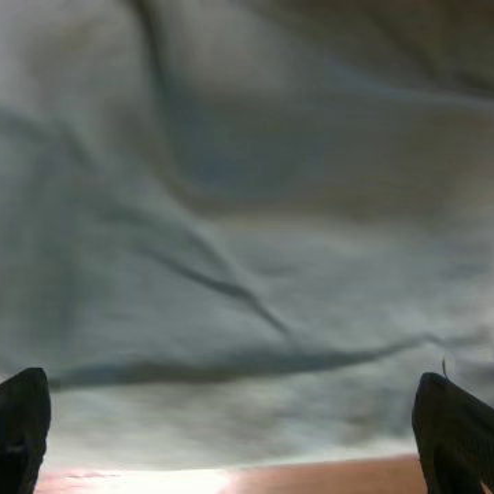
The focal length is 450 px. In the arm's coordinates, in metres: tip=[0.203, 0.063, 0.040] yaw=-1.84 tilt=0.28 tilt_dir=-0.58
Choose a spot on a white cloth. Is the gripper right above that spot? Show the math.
White cloth: at (198, 201)
Spot straight below the gripper: (217, 321)
Offset right in the picture ≈ -0.007 m
Offset up in the picture ≈ 0.041 m
Picture right, in the arm's axes = (cos(yaw), sin(yaw)) = (cos(-1.84), sin(-1.84)) = (-0.266, -0.964)
Picture up, in the arm's axes = (-sin(yaw), cos(yaw)) = (0.964, -0.266)
Move = offset right · picture right + offset up · picture up = -0.007 · (-0.266, -0.964) + 0.041 · (0.964, -0.266) = (0.041, -0.004) m
Goal = tip + move = (0.203, 0.063) + (0.041, -0.004) = (0.244, 0.059) m
Distance to move = √(0.041² + (-0.004)²) = 0.041 m
Lined up (within 0.02 m)? 0.041 ≥ 0.02, so no
